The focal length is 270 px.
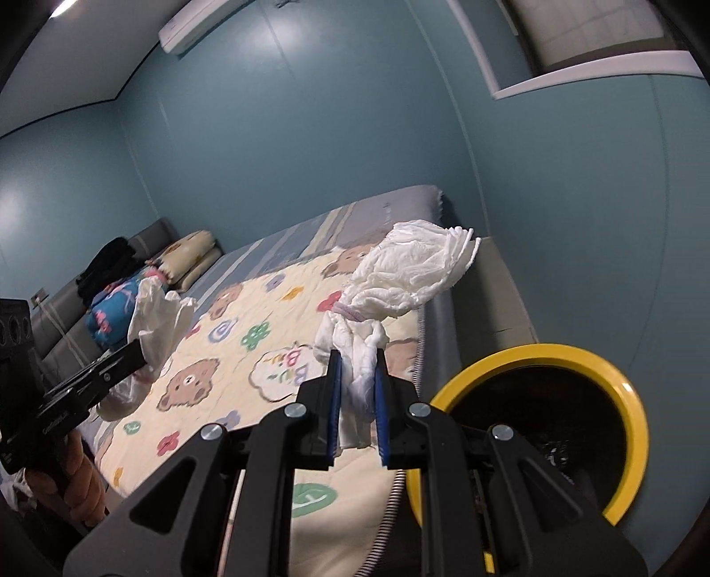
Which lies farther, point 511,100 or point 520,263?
point 520,263

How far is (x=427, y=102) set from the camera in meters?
1.298

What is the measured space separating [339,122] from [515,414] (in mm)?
1713

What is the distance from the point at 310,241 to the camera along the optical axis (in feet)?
4.538

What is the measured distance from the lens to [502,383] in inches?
11.92

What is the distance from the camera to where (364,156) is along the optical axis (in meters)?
1.574

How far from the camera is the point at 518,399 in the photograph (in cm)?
30.1

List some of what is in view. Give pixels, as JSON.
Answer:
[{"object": "pale purple band", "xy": [349, 312]}]

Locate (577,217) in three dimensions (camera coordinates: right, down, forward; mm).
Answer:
(442, -142, 399)

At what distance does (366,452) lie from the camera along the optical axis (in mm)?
294

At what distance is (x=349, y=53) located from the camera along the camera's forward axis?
1196 millimetres

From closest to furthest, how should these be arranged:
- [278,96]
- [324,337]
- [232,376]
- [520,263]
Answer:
[324,337], [232,376], [520,263], [278,96]

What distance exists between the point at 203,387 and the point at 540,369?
69.2 cm

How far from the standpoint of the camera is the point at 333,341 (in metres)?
0.125

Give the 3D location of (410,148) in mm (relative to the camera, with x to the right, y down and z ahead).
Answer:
(327, -850, 1486)

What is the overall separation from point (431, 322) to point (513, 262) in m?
0.867

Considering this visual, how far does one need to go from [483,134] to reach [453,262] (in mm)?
1155

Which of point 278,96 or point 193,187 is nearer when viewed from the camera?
point 278,96
